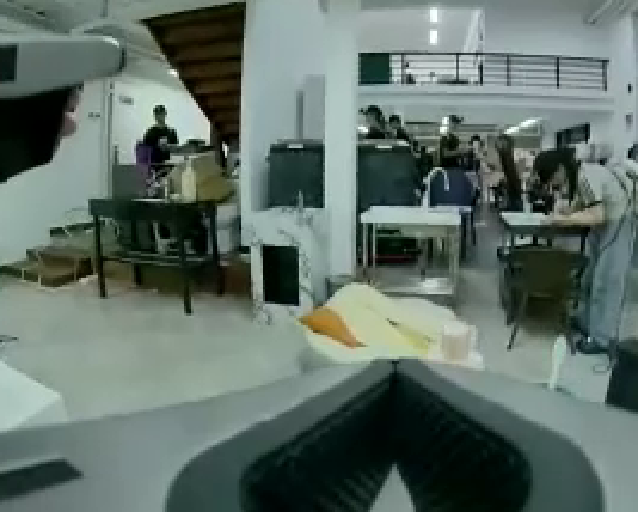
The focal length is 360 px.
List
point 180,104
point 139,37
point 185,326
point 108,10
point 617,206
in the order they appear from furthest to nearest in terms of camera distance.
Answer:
1. point 180,104
2. point 139,37
3. point 108,10
4. point 185,326
5. point 617,206

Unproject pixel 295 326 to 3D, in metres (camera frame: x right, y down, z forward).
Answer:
(-0.169, 0.489, 2.576)

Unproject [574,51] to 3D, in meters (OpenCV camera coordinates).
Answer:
(3.592, -2.810, 3.720)

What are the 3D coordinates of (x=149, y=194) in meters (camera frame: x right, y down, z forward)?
(-1.513, -0.490, 3.123)

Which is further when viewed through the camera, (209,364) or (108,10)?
(108,10)

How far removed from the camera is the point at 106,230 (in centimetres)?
366.3

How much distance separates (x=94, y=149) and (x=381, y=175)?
3.858 meters

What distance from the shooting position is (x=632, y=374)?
334 mm

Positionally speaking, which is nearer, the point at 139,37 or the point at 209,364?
the point at 209,364

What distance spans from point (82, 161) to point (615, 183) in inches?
217.23

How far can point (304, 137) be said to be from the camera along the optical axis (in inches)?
155.44

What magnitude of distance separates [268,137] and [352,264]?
1438 millimetres

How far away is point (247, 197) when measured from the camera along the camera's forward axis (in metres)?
3.130

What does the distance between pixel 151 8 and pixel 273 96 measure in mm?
1471

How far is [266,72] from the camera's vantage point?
120.56 inches

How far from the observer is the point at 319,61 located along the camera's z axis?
410.0 cm

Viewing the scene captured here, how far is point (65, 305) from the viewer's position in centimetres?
285.4

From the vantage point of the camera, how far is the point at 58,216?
13.430ft

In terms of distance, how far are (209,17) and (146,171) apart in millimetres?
1675

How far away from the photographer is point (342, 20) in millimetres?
2374

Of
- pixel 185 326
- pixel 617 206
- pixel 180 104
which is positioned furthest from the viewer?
pixel 180 104

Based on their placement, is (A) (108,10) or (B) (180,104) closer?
(A) (108,10)

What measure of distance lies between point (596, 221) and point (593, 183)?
23.3cm
